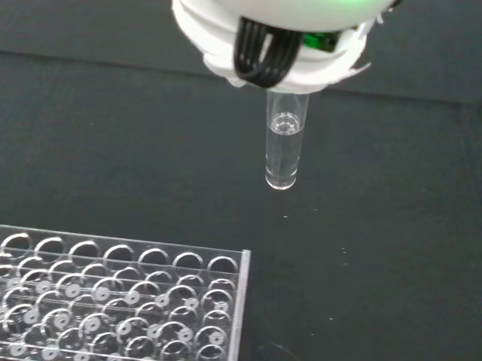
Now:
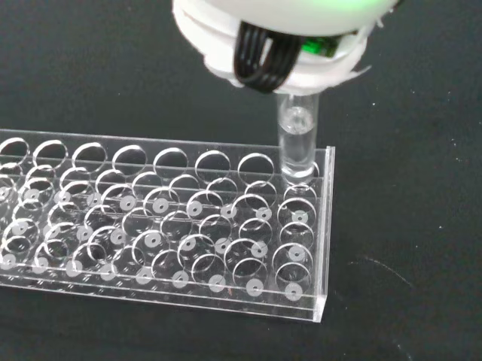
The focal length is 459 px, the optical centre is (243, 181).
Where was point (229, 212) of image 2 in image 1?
[162, 301]
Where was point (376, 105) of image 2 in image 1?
[285, 218]
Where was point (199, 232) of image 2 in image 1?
[135, 316]
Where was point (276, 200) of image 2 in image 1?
[201, 291]
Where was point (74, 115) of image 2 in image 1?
[32, 211]
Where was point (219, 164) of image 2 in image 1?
[157, 259]
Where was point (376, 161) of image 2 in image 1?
[284, 262]
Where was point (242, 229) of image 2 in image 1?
[172, 314]
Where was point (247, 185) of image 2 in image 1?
[179, 278]
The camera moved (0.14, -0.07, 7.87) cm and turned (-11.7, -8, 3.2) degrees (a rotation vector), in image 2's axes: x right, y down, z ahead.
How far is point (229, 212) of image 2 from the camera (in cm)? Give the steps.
Match in image 1: (162, 301)
Lens distortion: small
With the camera's turn undone = (162, 301) rotated by (11.7, 8, -3.2) degrees = (233, 206)
Disparity in y = 206 − 212 = -6 px, too small to triangulate
Estimated depth ≈ 30.8 cm
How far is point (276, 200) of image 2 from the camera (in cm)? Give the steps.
Match in image 1: (201, 291)
Lens distortion: small
With the camera's turn undone = (201, 291) rotated by (11.7, 8, -3.2) degrees = (269, 195)
Disparity in x = 269 − 276 = -7 px, too small to triangulate
Estimated depth ≈ 30.8 cm
